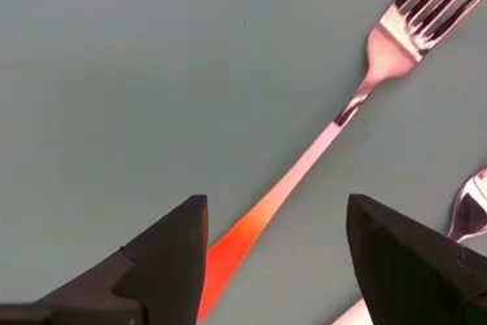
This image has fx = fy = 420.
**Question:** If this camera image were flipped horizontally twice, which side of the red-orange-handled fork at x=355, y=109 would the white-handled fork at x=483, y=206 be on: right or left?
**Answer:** Right.

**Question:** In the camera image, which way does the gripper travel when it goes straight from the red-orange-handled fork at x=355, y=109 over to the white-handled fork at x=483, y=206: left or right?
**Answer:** Right.

